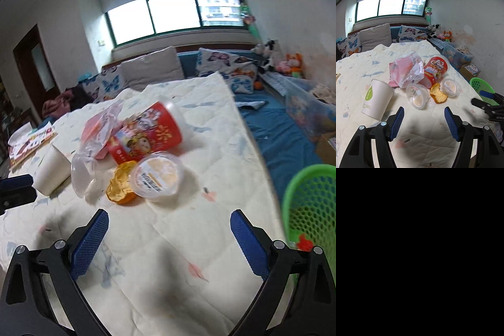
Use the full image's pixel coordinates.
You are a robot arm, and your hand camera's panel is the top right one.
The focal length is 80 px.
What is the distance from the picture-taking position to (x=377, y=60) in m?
0.35

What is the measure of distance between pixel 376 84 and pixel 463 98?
0.28 meters

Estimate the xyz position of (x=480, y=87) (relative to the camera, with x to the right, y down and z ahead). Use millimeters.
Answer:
(448, 20, 464)

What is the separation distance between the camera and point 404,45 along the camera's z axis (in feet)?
1.60

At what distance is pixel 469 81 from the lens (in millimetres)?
846

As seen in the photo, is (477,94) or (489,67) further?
(489,67)

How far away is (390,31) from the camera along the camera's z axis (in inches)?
46.48

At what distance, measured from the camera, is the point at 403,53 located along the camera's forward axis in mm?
428

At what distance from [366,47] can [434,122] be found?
157.1cm

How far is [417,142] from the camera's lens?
145 mm

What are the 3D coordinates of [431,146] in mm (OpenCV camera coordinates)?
(26, 145, 141)

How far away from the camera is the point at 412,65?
0.754ft

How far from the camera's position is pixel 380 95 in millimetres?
156

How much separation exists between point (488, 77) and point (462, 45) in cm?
65.8

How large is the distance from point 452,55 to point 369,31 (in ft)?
4.79

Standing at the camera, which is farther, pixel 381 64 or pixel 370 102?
pixel 381 64
